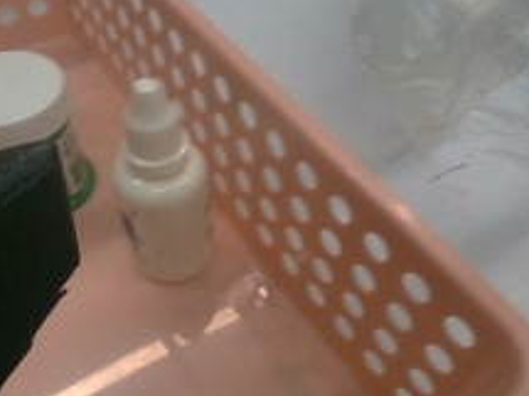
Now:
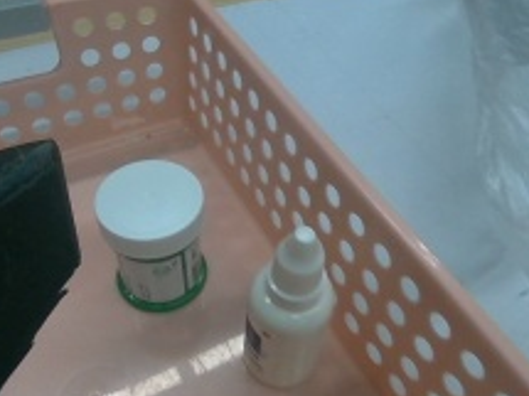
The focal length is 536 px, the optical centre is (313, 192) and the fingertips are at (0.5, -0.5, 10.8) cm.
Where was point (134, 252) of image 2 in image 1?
out of view
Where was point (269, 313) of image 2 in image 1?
[133, 189]
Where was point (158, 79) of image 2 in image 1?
out of view
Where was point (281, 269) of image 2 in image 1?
[130, 130]
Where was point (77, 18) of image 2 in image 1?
out of view
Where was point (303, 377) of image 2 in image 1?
[196, 269]
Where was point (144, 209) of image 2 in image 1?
out of view
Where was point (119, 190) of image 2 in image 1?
out of view
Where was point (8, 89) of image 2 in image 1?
out of view
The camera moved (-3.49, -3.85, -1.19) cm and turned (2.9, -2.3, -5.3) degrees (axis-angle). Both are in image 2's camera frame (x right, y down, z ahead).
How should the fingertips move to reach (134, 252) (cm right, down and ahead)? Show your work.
Same point in image 1: out of view, so can't triangulate
Depth by eye ≈ 19.4 cm
Right of the camera = (x − centre x) × depth / focal length = (134 − 313) × 19.4 / 536 = -6.5 cm
Down from the camera = (y − centre y) × depth / focal length = (252 − 192) × 19.4 / 536 = 2.2 cm
Offset = (right, down, depth) − fingertips = (-6.5, 2.2, 19.4) − (0.5, -0.5, 10.8) = (-7.0, 2.7, 8.6) cm
If I closed now, would that point be between the fingertips? no
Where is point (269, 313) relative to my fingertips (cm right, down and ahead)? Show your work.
Same point in image 1: (133, 189)
Lens distortion: small
Without the rotation = (133, 189) rotated by (-2.9, 2.3, 5.3) degrees = (156, 201)
Parallax in x = 156 − 269 = -113 px
Pixels from centre = 156 − 313 = -157 px
Depth = (focal length × move right − pixels from centre × move ahead) / parallax = (536 × (-3.49) − (-157) × (-1.19)) / (-113) = (-1870.64 − 186.83) / (-113) = -2057.47 / (-113) = 18.2 cm
Right of the camera = (x − centre x) × depth / focal length = (269 − 313) × 18.2 / 536 = -1.5 cm
Down from the camera = (y − centre y) × depth / focal length = (313 − 192) × 18.2 / 536 = 4.1 cm
Offset = (right, down, depth) − fingertips = (-1.5, 4.1, 18.2) − (0.5, -0.5, 10.8) = (-2.0, 4.6, 7.4) cm
If I closed now, would that point be between the fingertips? no
